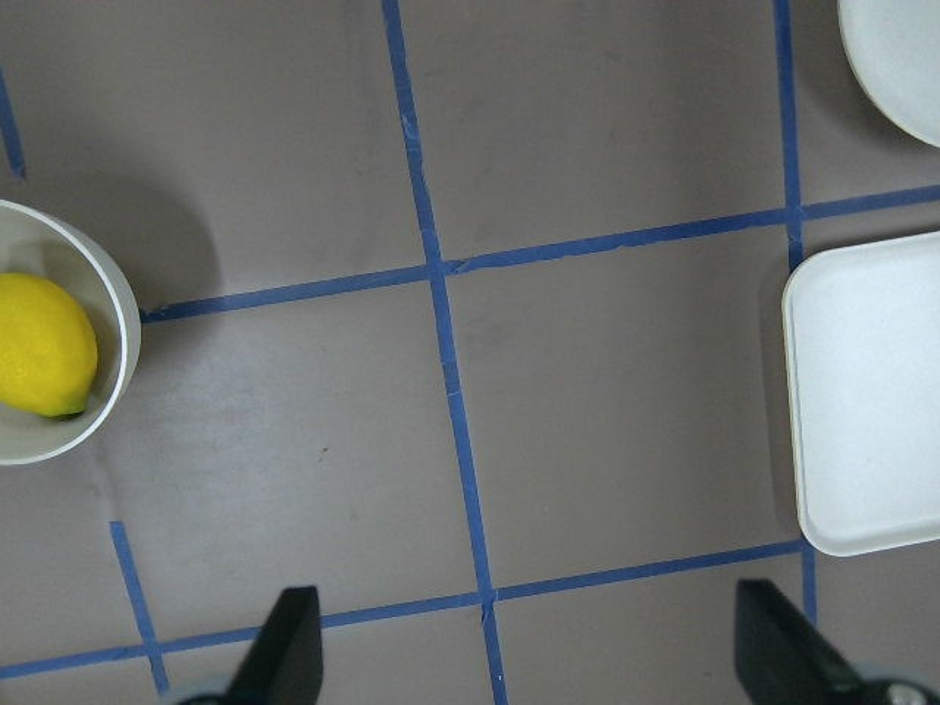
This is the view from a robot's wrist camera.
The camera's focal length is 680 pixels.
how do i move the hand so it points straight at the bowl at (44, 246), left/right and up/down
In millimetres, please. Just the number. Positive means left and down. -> [288, -98]
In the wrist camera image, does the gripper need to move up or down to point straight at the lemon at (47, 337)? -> up
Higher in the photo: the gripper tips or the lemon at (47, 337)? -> the lemon at (47, 337)
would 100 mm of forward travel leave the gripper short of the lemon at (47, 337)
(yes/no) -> yes
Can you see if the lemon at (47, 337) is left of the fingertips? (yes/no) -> yes
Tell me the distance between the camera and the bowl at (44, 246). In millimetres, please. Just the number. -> 434
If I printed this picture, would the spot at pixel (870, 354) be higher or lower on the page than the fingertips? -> higher
